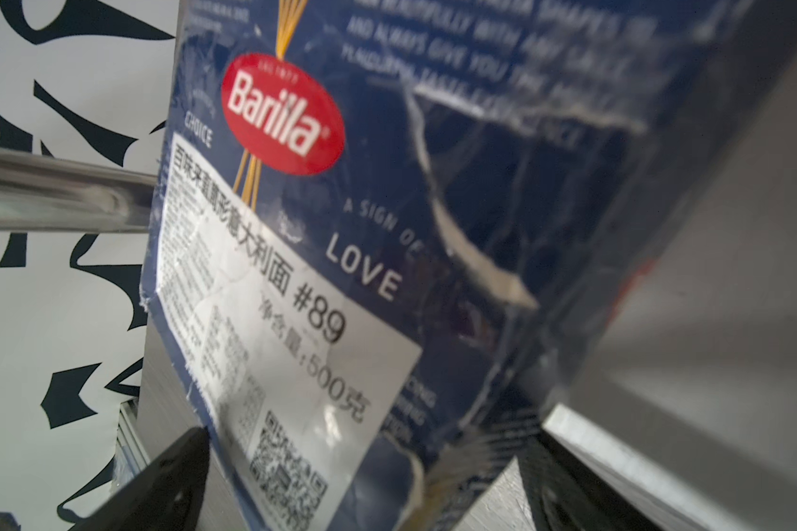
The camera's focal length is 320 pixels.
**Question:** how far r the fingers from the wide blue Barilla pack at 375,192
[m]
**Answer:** 0.073 meters.

